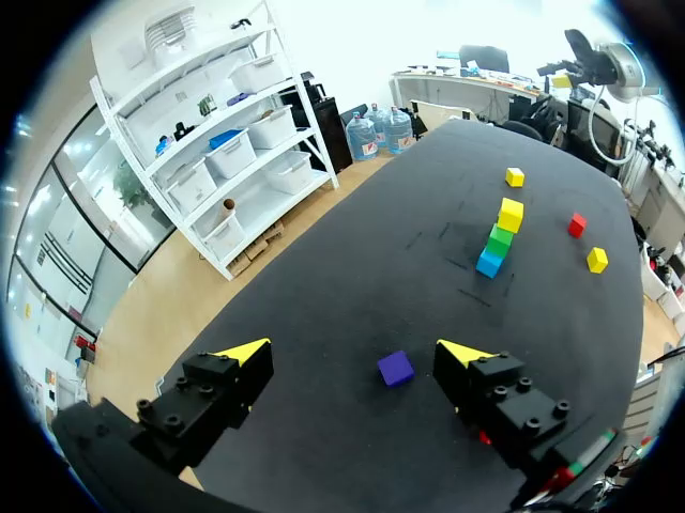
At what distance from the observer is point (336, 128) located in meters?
1.712

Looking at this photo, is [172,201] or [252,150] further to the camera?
[252,150]

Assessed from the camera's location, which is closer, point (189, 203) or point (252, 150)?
point (189, 203)

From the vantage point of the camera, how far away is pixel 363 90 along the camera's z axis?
2.057 meters

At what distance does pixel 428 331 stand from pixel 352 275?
138 millimetres

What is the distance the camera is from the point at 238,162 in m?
1.158

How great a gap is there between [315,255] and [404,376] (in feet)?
0.795

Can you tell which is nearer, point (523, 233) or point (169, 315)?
point (523, 233)

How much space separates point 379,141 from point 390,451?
2.369 m

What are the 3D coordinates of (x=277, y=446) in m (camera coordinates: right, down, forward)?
(-0.093, 0.231, 0.198)

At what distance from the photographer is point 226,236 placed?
1327mm

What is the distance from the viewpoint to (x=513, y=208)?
0.225m

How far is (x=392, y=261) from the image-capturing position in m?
0.332

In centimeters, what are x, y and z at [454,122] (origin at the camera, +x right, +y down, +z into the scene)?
(36.4, -49.7, 63.4)

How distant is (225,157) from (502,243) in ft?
4.561

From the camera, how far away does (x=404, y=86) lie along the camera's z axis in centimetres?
230.4

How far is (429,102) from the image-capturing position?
100.84 inches

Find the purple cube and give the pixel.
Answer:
[395, 369]
